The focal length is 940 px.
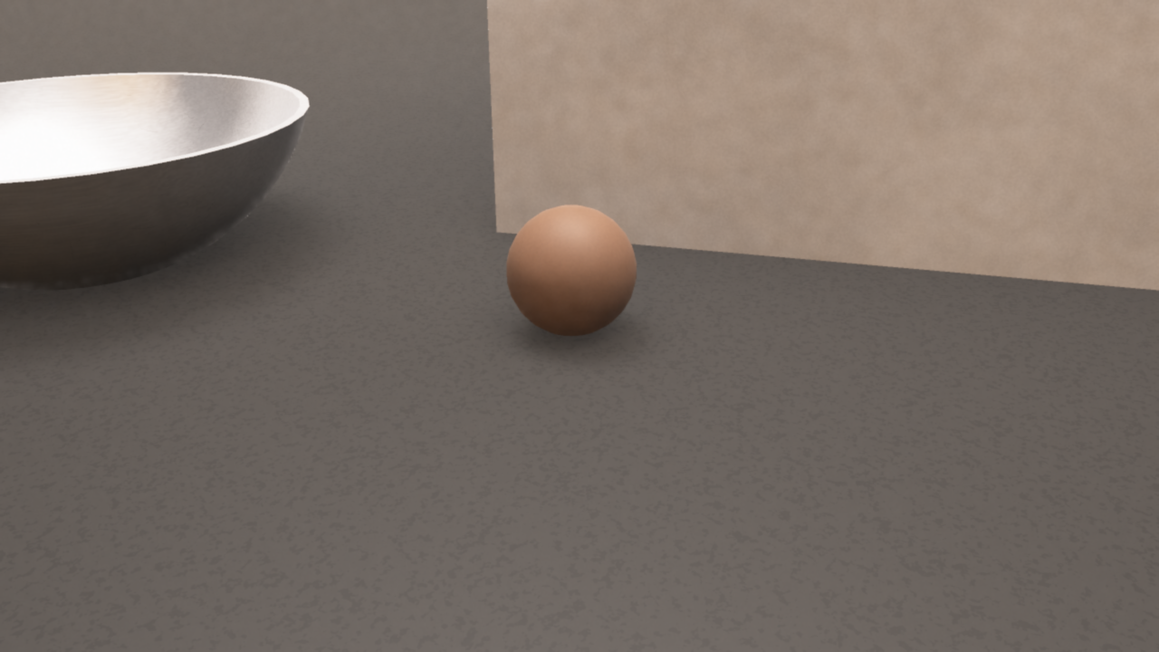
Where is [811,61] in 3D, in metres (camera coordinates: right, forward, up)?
(0.073, 0.297, 0.083)

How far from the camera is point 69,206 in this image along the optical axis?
0.255 metres

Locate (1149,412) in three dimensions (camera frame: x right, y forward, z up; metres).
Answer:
(0.139, 0.231, -0.021)

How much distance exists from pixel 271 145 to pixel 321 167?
0.136 meters

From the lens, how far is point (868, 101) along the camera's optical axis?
0.298 meters

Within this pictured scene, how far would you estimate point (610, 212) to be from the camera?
33.5 centimetres

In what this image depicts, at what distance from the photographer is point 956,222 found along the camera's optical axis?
1.005 feet

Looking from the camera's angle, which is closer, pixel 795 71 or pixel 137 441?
pixel 137 441

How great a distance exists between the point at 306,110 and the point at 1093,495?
0.854ft

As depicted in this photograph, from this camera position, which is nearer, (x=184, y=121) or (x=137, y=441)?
(x=137, y=441)

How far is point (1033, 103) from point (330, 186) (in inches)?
10.64

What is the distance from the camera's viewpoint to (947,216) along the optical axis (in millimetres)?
306

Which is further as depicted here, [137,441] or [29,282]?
[29,282]

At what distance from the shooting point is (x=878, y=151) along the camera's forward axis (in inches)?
11.94

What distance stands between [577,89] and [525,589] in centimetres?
19.5

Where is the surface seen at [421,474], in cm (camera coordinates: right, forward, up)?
(-3.5, 20.7, -3.3)

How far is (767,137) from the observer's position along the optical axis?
31.0 cm

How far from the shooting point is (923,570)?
178 millimetres

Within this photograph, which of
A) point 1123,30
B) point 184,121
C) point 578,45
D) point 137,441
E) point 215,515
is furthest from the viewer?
point 184,121

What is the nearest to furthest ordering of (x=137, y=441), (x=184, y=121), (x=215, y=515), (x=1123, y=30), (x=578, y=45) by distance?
(x=215, y=515), (x=137, y=441), (x=1123, y=30), (x=578, y=45), (x=184, y=121)

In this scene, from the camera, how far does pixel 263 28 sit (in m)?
0.832

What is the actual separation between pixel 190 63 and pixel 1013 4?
1.880 feet

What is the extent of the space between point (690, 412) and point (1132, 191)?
16.6cm
